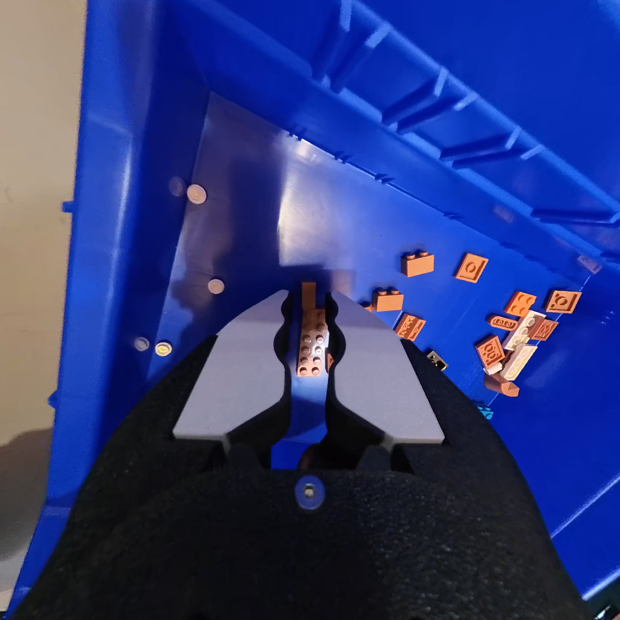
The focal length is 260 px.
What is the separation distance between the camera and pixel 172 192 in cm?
10.2

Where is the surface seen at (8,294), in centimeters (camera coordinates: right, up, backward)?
(-14.5, 0.8, -12.5)

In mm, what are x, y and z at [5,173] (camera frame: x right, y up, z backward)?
(-126, 56, -107)

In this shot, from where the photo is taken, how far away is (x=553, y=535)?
0.17 metres

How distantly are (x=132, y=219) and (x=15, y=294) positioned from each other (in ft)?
0.33

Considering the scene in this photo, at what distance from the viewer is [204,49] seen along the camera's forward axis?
0.08 metres

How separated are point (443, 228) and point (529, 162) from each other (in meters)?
0.08

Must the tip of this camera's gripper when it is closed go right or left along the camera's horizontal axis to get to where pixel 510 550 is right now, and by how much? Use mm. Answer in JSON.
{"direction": "right", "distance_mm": 34}

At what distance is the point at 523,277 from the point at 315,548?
0.665 ft

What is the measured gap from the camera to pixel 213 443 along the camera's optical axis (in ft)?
0.20

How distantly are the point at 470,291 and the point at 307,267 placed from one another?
11.1 centimetres

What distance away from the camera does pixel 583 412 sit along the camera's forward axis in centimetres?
17.3

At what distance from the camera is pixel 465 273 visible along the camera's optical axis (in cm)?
16.3

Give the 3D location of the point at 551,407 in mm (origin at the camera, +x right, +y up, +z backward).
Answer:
(175, -71, -188)

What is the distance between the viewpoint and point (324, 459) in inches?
4.69

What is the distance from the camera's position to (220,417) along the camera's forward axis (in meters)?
0.07

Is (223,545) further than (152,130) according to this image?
No

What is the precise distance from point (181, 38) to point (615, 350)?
0.27 m

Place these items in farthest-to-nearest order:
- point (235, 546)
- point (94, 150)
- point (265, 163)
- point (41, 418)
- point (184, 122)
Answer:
point (41, 418) > point (265, 163) > point (184, 122) > point (94, 150) > point (235, 546)

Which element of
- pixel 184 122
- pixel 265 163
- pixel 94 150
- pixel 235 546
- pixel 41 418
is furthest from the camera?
pixel 41 418

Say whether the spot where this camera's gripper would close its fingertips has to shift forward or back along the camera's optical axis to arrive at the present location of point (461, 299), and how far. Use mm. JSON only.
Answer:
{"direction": "forward", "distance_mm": 28}

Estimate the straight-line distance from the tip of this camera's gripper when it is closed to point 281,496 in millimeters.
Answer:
105

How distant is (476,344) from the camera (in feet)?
0.62

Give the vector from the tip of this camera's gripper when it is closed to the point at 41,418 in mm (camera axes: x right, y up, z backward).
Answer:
(-160, -73, -11)

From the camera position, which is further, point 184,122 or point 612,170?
point 184,122

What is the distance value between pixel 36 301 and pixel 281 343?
0.13 metres

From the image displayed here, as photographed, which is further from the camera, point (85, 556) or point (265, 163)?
point (265, 163)
